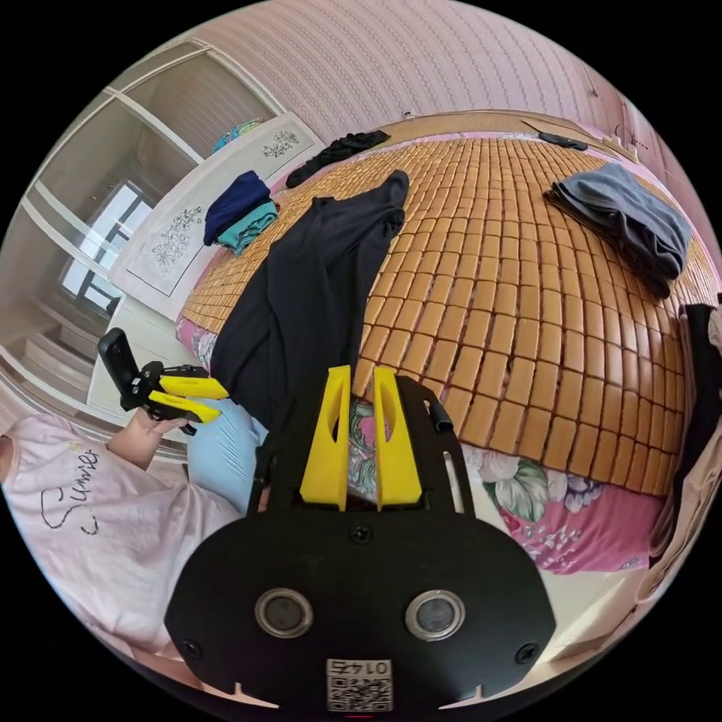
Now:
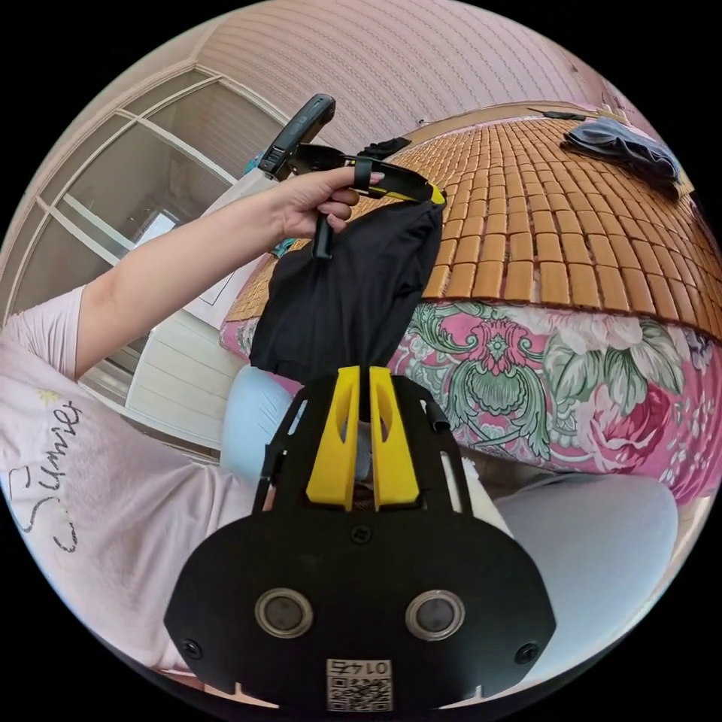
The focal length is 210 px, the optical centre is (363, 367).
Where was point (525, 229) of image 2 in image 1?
[454, 337]
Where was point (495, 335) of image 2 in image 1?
hidden
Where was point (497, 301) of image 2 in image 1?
hidden
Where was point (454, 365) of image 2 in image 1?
[363, 459]
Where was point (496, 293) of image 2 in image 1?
hidden
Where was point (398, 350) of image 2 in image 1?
hidden
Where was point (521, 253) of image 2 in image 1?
[439, 370]
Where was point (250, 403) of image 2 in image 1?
[210, 421]
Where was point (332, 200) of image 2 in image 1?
moved
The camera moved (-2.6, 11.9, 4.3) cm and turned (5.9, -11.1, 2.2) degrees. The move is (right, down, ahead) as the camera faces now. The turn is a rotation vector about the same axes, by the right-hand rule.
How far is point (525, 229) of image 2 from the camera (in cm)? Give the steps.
In image 1: (454, 337)
Lens distortion: too large to triangulate
Depth: about 14.3 cm
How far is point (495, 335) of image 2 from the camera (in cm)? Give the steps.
In image 1: hidden, so can't triangulate
Depth: about 13.6 cm
